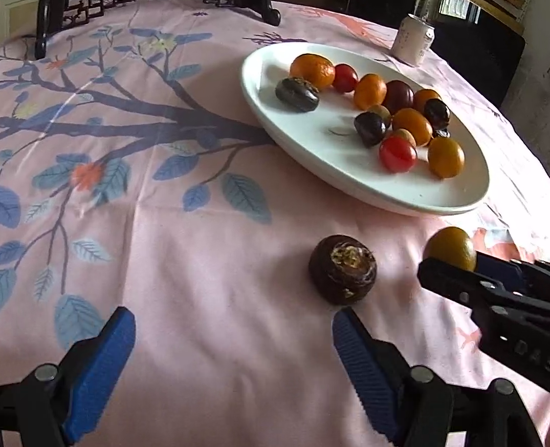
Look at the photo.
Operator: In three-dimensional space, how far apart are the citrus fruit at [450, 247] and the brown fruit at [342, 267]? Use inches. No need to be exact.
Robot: about 3 inches
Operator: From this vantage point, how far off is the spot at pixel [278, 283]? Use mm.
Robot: about 174 millimetres
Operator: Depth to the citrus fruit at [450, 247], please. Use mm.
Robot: about 164 millimetres
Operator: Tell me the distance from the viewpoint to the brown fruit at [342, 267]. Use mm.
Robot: about 167 millimetres
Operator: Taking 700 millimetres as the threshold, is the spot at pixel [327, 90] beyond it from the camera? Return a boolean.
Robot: false
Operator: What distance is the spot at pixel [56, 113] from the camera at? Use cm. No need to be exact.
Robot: about 22 centimetres
